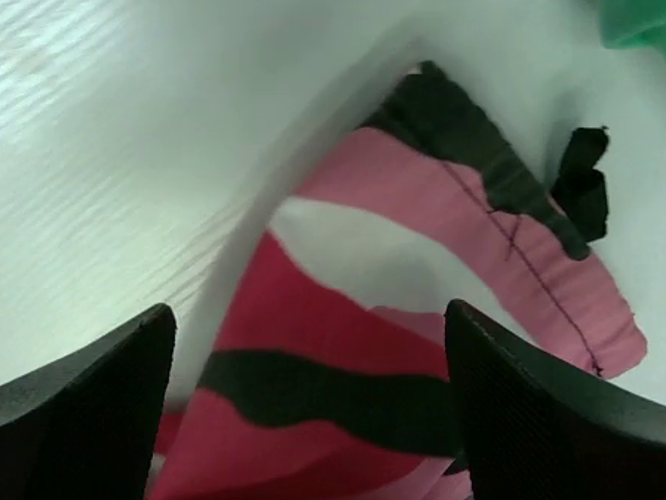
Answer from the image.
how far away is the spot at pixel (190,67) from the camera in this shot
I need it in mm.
Approximately 180mm.
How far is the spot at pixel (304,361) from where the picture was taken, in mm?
Approximately 196mm.
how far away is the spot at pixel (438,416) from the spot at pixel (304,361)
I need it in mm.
Approximately 49mm.
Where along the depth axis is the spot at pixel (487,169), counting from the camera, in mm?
Approximately 206mm.
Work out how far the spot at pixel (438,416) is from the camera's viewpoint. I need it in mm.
Approximately 200mm.
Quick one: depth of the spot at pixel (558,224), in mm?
Approximately 222mm.
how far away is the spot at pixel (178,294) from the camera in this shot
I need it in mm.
Approximately 208mm.
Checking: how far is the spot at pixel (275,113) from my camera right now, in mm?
Approximately 192mm.
